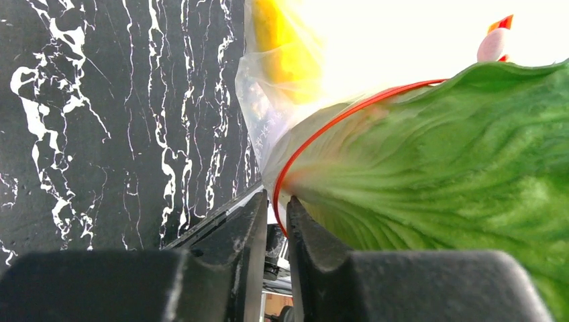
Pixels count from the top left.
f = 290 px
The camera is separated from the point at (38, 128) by 0.212 metres.
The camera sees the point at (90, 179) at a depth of 0.261 metres.
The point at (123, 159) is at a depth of 0.293 metres.
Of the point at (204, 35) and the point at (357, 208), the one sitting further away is the point at (204, 35).
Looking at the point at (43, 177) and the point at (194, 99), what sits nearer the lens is the point at (43, 177).
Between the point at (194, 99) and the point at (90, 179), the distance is 0.183 metres.
